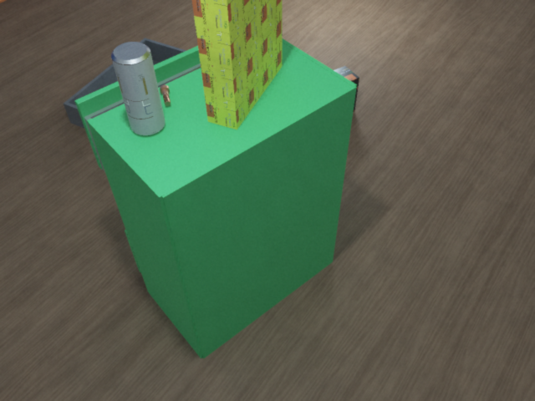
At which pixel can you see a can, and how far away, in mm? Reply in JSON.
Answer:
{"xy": [139, 88], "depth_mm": 725}

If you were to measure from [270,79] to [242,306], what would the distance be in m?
0.465

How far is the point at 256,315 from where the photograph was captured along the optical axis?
3.741 feet

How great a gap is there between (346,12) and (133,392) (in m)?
1.579

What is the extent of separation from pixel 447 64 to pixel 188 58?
1130 millimetres

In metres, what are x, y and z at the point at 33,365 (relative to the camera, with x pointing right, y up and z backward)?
(-0.489, -0.345, -1.091)

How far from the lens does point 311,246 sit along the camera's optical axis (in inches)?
44.01

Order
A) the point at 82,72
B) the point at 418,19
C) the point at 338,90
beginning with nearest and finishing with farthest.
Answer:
the point at 338,90
the point at 82,72
the point at 418,19

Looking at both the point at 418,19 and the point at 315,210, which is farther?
the point at 418,19

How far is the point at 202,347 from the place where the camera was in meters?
1.061

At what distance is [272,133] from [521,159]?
3.203ft

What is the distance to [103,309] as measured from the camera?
1176 mm

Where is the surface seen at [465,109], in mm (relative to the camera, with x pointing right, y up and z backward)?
(613, 281, -1618)

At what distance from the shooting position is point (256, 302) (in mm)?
1103

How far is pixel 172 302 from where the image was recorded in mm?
1029

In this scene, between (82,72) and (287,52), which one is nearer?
(287,52)

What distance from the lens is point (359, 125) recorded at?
157.6cm

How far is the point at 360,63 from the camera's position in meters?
1.788
